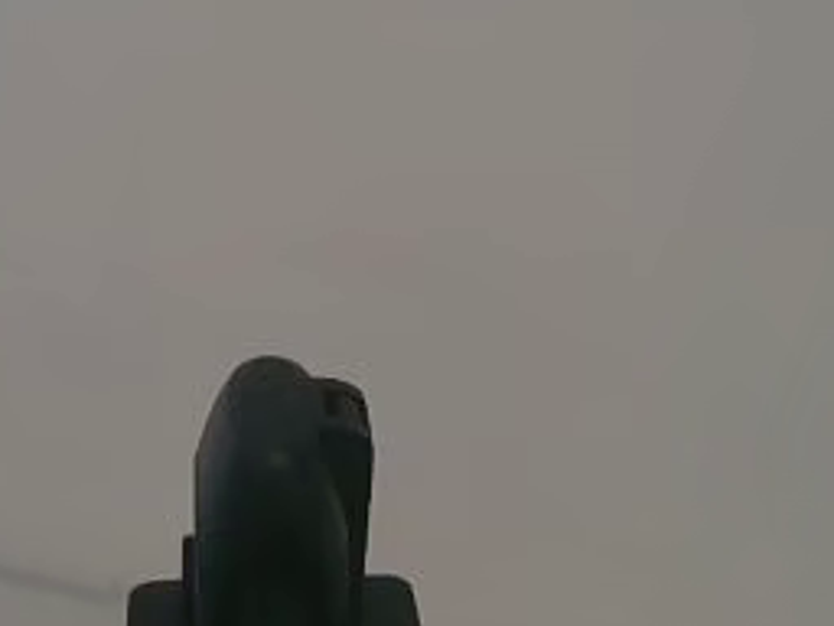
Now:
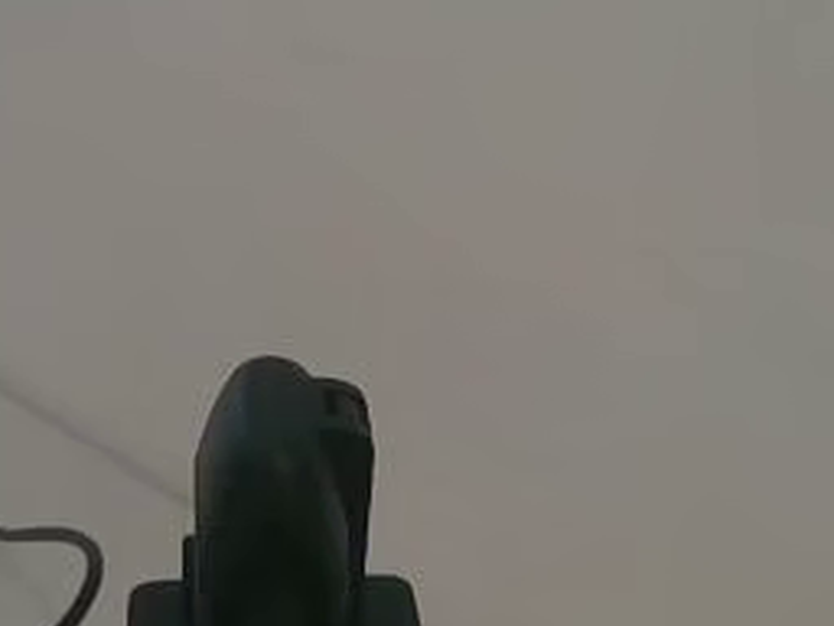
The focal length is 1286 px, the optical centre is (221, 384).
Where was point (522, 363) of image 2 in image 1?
[219, 368]
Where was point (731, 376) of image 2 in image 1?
[378, 327]
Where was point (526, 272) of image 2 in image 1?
[193, 292]
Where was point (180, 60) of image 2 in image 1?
out of view
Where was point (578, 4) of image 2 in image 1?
[153, 62]
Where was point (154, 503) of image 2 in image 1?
out of view
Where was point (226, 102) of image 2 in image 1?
out of view
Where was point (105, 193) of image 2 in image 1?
out of view
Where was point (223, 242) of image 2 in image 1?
out of view
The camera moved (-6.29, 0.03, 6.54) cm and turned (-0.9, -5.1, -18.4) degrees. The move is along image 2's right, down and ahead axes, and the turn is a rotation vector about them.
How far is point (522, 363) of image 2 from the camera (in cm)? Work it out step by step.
Match in image 1: (219, 368)
Lens distortion: small
Corrected for the turn = (219, 368) rotated by (0.9, 5.1, 18.4) degrees = (340, 366)
Shift in x = 340 - 522 = -182 px
Pixels from centre = 340 - 221 = 119 px
Depth = (focal length * move right - pixels from centre * move ahead) / shift = (1286 * (-6.29) - 119 * 6.54) / (-182) = (-8088.94 - 778.26) / (-182) = -8867.2 / (-182) = 48.7 cm
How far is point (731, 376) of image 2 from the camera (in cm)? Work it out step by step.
Match in image 1: (378, 327)
Lens distortion: small
Corrected for the turn = (378, 327) rotated by (0.9, 5.1, 18.4) degrees = (507, 378)
Shift in x = 507 - 731 = -224 px
Pixels from centre = 507 - 221 = 286 px
Depth = (focal length * move right - pixels from centre * move ahead) / shift = (1286 * (-6.29) - 286 * 6.54) / (-224) = (-8088.94 - 1870.44) / (-224) = -9959.38 / (-224) = 44.5 cm
